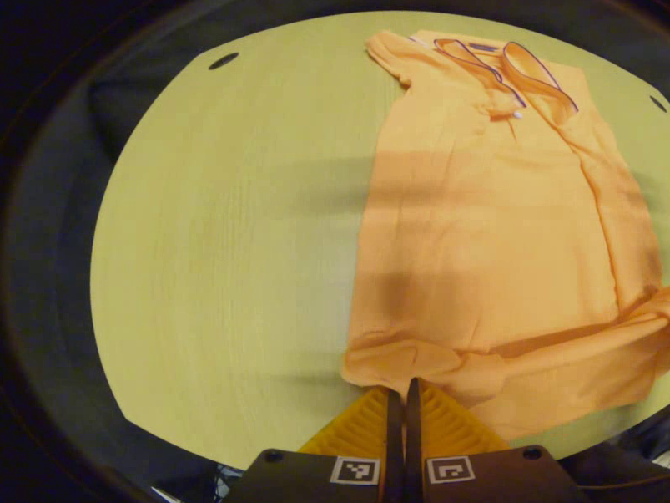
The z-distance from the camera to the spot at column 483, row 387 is 12.5 centimeters.
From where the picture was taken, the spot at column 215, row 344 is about 21.3 centimeters away.
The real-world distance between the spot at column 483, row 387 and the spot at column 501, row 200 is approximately 15.9 centimeters.
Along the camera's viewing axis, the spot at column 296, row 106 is 27.3 centimeters out.
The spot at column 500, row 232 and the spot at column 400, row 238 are 7.6 centimeters apart.
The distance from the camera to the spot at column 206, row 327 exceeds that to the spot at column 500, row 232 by 5.0 centimeters.
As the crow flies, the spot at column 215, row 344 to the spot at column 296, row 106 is 29.4 centimeters.
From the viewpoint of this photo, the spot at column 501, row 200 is 17.7 centimeters away.
